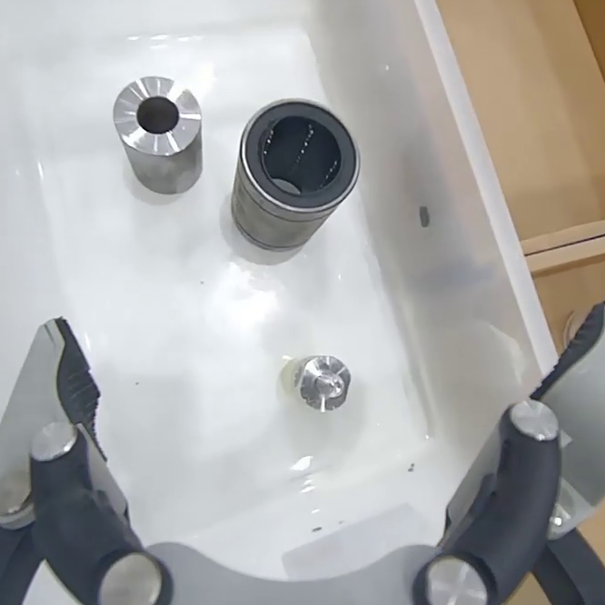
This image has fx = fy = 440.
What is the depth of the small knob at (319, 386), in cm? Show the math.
Real size ≈ 2.6 cm
Opposite edges: (319, 355), (319, 411)
Size in pixels = 411 - 355 = 56 px
Distance from the camera = focal length × real size / size in pixels = 440 × 2.6 / 56 = 20.4 cm
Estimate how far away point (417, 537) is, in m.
0.24
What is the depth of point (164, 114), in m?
0.20
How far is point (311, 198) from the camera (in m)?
0.18
